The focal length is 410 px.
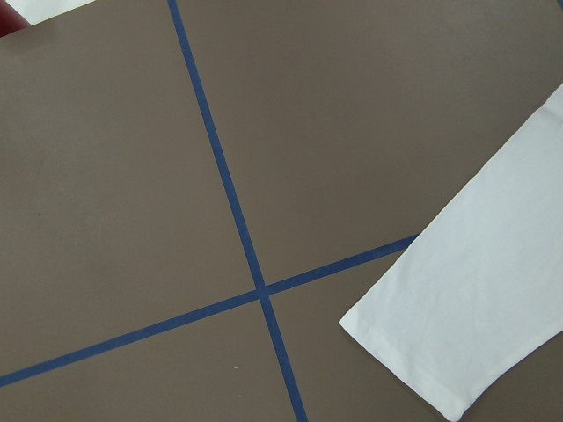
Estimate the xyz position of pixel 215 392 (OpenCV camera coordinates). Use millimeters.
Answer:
(-63, 169, 385)

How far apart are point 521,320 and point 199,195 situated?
32.9 cm

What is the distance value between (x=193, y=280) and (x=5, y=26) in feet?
1.37

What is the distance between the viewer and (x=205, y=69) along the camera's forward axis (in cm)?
45.6

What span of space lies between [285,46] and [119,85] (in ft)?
0.63

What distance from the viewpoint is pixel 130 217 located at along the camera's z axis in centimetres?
42.9

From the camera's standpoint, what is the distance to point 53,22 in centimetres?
49.0

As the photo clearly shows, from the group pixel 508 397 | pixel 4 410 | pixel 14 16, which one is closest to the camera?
pixel 508 397

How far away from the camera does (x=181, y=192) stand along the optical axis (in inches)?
16.89

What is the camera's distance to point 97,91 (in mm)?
464

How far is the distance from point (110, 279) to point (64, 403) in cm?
12.6

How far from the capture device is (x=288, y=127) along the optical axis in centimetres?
43.2

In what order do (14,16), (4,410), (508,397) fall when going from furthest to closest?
(14,16)
(4,410)
(508,397)

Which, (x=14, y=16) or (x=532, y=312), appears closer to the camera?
(x=532, y=312)

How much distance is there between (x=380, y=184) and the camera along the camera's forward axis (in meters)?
0.41

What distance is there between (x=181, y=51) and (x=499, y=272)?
1.327ft

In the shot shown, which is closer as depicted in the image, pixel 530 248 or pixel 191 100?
pixel 530 248

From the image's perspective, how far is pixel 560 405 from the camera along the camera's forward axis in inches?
13.87

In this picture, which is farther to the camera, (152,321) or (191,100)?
(191,100)

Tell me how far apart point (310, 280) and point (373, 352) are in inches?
3.44

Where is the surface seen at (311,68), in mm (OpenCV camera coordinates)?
(32, -157, 443)

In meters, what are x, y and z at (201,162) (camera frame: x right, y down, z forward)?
(-0.086, -0.054, 0.434)

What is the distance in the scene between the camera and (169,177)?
434mm
